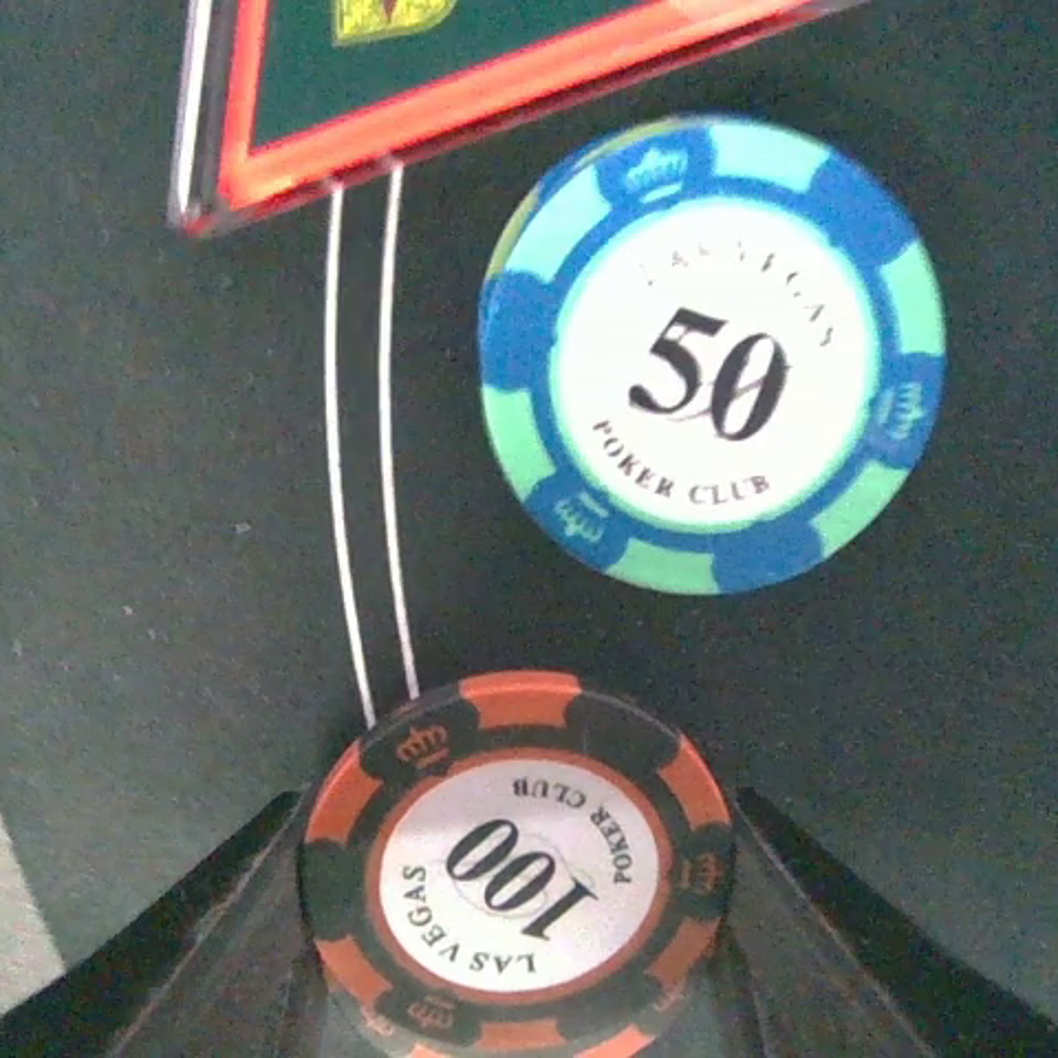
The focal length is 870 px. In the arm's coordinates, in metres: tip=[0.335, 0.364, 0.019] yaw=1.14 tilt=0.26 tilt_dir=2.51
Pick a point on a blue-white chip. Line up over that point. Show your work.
Blue-white chip: at (710, 314)
Going straight down, the gripper lands at: (518, 832)
Offset right in the picture: about 0.015 m
Offset up in the picture: about 0.055 m
Picture right, in the arm's axes = (cos(yaw), sin(yaw)) = (cos(1.14), sin(1.14)) = (0.418, 0.909)
Picture up, in the arm's axes = (-sin(yaw), cos(yaw)) = (-0.909, 0.418)
Move = offset right * picture right + offset up * picture up = 0.015 * (0.418, 0.909) + 0.055 * (-0.909, 0.418) = (-0.044, 0.037) m
Target = tip + move = (0.335, 0.364) + (-0.044, 0.037) = (0.291, 0.401) m
Length of the move = sqrt((-0.044)^2 + 0.037^2) = 0.057 m
Already lined up (within 0.02 m)? 0.057 >= 0.02, so no
